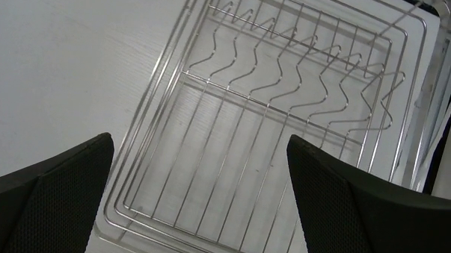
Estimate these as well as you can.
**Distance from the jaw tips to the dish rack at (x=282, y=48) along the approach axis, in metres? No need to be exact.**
0.27 metres

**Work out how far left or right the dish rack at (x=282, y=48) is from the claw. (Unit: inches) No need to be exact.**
4 inches to the right

